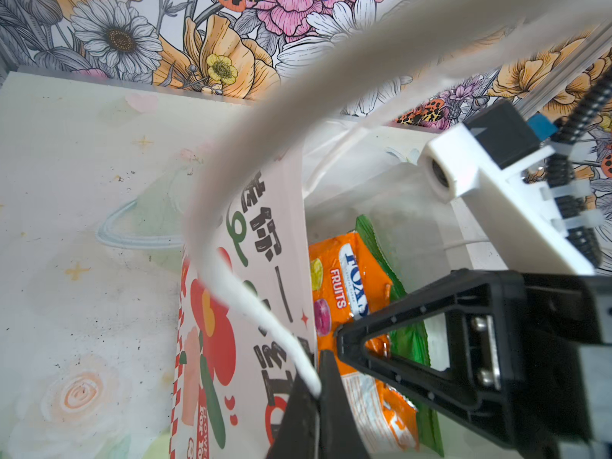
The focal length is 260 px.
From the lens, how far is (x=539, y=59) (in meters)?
0.61

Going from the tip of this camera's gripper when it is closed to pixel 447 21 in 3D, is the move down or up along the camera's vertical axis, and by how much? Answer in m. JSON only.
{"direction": "up", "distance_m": 0.087}

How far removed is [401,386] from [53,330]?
0.38m

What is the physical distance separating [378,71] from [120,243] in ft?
1.35

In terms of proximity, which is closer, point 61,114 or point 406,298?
point 406,298

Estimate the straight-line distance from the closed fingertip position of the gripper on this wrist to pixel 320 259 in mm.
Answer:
65

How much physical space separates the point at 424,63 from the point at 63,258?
443mm

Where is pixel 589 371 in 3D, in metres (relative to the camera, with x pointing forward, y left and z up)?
(0.081, -0.092, -0.043)

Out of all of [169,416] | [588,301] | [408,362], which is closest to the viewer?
[588,301]

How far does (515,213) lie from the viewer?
11.5 centimetres

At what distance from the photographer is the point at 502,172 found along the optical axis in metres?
0.11

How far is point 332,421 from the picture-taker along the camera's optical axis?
0.07 meters

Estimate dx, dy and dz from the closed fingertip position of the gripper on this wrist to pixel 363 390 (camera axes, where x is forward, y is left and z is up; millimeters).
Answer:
(78, -35, -52)

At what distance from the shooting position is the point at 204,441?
6.45 inches

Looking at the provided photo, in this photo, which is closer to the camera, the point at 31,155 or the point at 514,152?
the point at 514,152

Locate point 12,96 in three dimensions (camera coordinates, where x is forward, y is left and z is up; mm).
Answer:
(422, 462, 197)

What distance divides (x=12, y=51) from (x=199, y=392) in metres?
0.64

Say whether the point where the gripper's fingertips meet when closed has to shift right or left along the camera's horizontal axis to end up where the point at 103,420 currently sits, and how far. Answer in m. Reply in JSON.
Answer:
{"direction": "left", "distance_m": 0.215}

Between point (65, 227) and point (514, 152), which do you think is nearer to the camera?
point (514, 152)

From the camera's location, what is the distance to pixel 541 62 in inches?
24.51

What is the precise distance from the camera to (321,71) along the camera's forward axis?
73 millimetres

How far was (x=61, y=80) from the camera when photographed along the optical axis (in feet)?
1.51

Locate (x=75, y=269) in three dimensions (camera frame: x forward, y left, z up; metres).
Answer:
(0.342, 0.289, -0.047)

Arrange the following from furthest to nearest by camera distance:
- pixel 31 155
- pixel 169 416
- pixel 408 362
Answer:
pixel 31 155 → pixel 169 416 → pixel 408 362

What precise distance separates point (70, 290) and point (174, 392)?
17.5 centimetres

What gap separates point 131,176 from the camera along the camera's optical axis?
0.42 meters

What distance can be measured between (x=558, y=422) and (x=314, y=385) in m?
0.09
